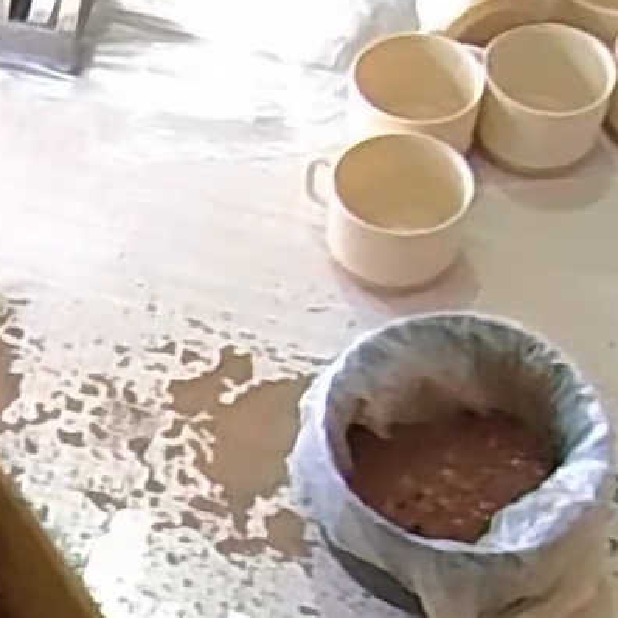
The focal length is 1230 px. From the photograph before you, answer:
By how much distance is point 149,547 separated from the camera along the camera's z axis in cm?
71.0

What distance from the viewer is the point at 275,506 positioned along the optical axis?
729 millimetres

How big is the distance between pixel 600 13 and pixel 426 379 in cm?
36.5

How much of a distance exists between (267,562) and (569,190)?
0.37 meters

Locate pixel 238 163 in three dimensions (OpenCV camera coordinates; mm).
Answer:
(-53, -106, 913)

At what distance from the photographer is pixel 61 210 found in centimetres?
87.1

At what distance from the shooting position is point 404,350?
0.68 meters

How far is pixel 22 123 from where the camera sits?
92.6cm

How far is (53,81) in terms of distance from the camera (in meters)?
0.95

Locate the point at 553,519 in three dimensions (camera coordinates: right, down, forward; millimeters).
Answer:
(118, 103, 609)

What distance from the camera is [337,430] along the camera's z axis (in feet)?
2.13

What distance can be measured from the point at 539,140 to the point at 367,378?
29.1cm

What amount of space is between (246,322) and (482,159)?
0.21 metres

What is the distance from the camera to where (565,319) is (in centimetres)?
83.1

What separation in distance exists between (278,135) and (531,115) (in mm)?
183

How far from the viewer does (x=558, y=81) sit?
88.4cm

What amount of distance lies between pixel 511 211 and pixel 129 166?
27.6 cm

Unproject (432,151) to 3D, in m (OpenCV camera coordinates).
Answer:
(0.080, -0.103, 0.836)
